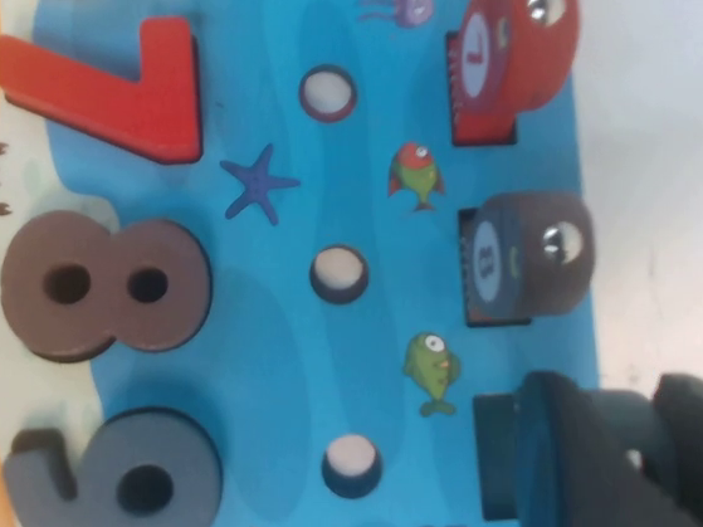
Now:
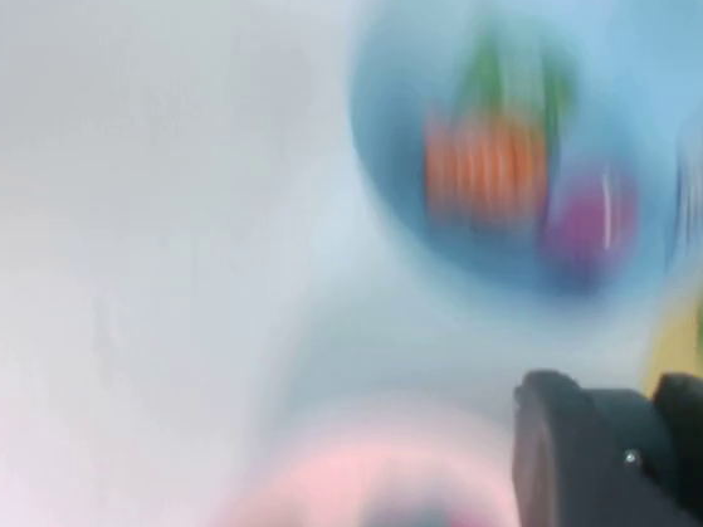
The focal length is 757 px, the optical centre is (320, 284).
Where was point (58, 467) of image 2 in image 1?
out of view
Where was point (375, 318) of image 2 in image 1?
out of view
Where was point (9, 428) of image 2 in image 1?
out of view
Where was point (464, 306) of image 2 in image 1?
out of view
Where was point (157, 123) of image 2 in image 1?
out of view
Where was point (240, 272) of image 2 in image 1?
out of view
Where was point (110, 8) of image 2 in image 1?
out of view
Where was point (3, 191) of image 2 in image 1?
out of view
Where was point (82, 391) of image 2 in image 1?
out of view
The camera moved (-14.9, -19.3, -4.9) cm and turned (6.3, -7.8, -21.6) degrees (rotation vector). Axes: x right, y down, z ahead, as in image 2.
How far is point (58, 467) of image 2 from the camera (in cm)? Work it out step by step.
In image 1: out of view, so can't triangulate
Depth by eye ≈ 24.1 cm
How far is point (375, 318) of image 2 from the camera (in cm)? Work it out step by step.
In image 1: out of view, so can't triangulate
Depth by eye ≈ 25.2 cm
